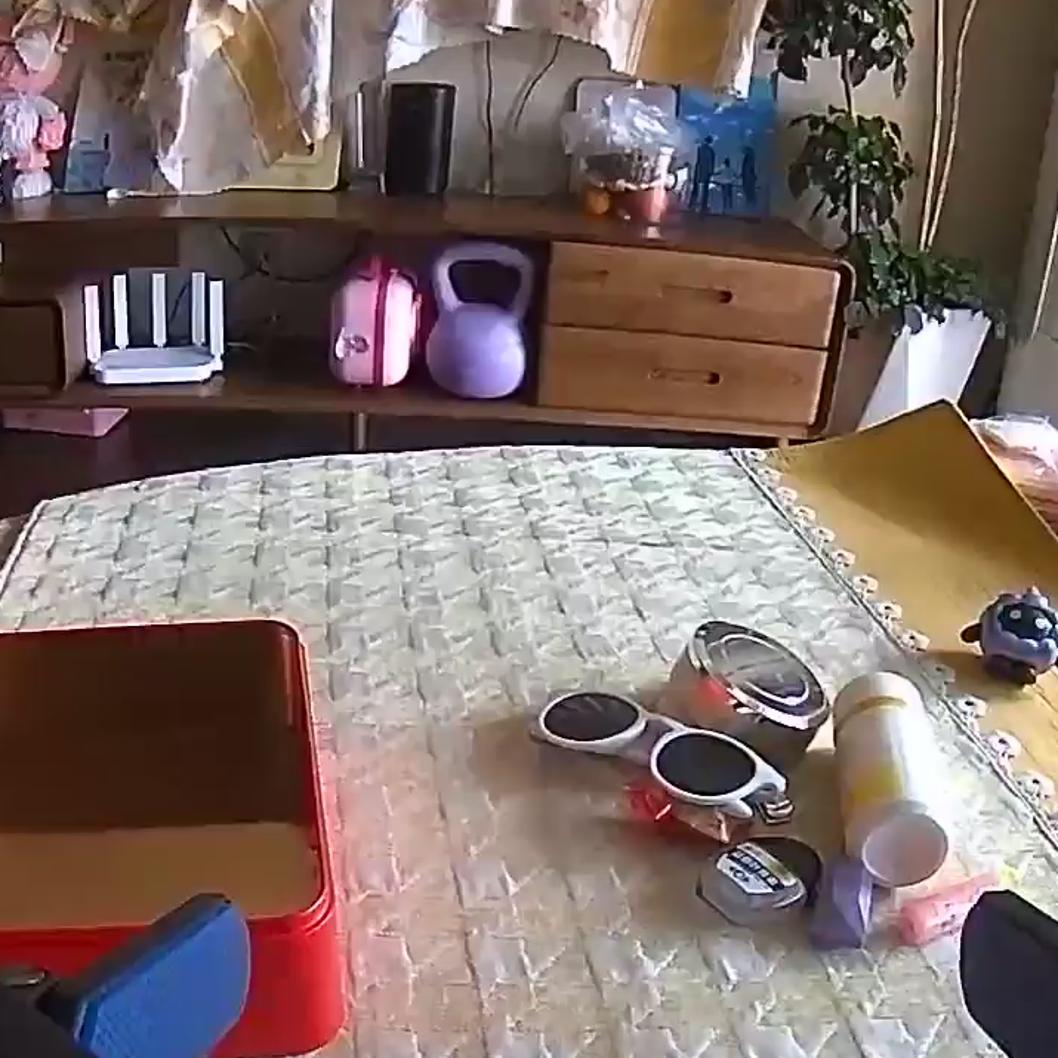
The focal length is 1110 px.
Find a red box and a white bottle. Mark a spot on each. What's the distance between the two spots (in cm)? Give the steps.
Red box: pixel (39, 790), depth: about 43.7 cm
White bottle: pixel (885, 750), depth: about 45.8 cm
Gap across the image: about 36.6 cm
Depth gap = 45.8 - 43.7 = 2.1 cm
Distance = sqrt(gap across the image^2 + depth gap^2) = sqrt(36.6^2 + 2.1^2) = 36.7 cm
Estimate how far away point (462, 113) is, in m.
1.942
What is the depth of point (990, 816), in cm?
49.8
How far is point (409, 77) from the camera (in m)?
1.862
